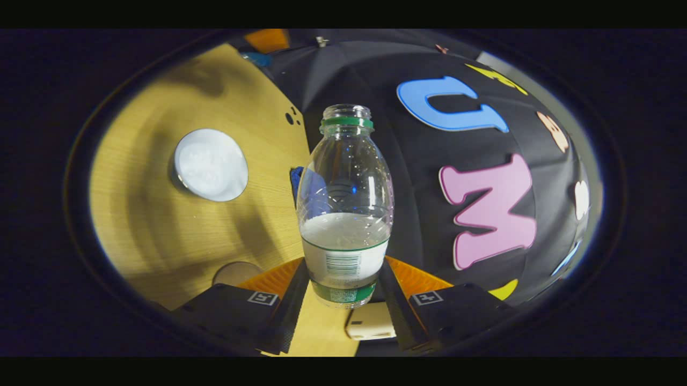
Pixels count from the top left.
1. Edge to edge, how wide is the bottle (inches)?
About 2.3 inches
